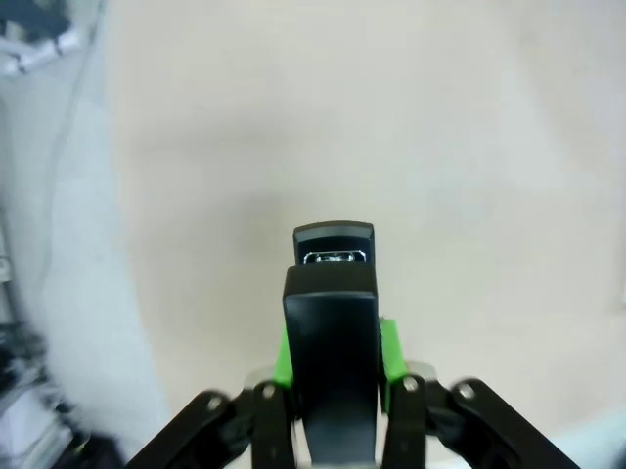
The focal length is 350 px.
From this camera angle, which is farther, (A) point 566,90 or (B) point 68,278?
(B) point 68,278

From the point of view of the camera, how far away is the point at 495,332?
283 millimetres

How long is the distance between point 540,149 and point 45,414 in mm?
1829

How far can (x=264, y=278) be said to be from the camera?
10.27 inches

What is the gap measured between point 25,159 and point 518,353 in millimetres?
1450

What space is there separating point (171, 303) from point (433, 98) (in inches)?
9.92

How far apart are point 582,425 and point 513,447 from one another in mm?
426

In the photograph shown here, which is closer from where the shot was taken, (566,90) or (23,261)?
(566,90)

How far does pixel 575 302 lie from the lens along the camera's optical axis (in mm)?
279

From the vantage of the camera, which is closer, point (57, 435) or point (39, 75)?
point (39, 75)

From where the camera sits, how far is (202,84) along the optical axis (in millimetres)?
217

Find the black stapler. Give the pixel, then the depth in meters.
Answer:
(333,294), 0.107 meters

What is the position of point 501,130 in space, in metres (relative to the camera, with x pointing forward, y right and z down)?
(0.231, 0.136, -0.092)

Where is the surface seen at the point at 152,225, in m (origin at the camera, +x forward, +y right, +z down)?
(0.246, -0.127, -0.021)

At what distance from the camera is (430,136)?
232 mm

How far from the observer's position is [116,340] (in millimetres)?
1111

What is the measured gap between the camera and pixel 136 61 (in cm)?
20.9

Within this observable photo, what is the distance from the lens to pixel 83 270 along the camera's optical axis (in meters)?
1.04
